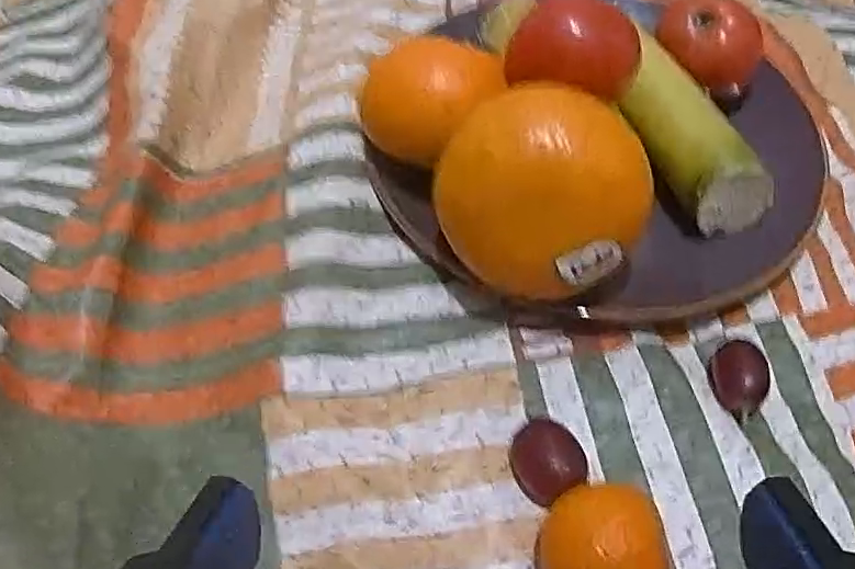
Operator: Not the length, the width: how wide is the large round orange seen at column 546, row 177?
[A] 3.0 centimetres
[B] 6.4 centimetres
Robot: [B]
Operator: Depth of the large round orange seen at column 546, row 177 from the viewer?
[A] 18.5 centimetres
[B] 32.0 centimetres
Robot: [A]
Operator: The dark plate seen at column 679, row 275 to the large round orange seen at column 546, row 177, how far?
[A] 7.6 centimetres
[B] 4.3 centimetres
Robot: [A]
